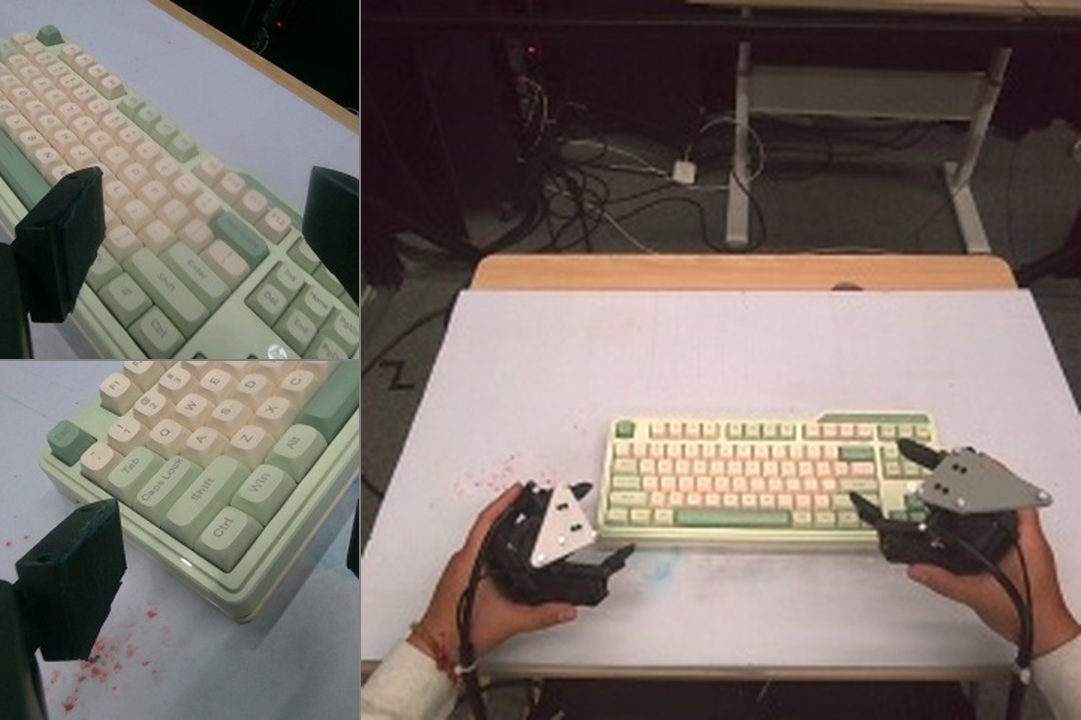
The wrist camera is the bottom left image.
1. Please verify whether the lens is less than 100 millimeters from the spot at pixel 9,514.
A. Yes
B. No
B.
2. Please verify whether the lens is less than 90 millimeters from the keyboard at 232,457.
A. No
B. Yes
A.
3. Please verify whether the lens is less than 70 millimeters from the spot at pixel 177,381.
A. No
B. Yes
A.
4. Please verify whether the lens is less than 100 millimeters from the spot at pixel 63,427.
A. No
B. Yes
A.
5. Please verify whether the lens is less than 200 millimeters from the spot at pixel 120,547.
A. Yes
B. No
A.
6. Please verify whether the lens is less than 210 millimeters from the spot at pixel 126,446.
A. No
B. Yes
B.
